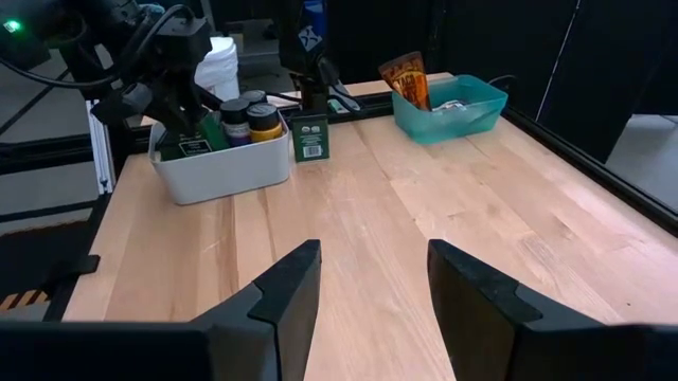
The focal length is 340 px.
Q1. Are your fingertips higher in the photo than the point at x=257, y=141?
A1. No.

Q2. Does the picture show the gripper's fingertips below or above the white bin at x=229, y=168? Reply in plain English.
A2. In the picture, the gripper's fingertips are below the white bin at x=229, y=168.

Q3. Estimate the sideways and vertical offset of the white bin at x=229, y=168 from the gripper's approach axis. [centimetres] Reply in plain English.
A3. The sideways and vertical offset from the gripper's axis to the white bin at x=229, y=168 is 17.4 cm left and 8.6 cm down.

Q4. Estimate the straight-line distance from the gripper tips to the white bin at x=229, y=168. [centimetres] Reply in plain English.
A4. Measured at the fingertips, my distance to the white bin at x=229, y=168 is 42.6 cm.

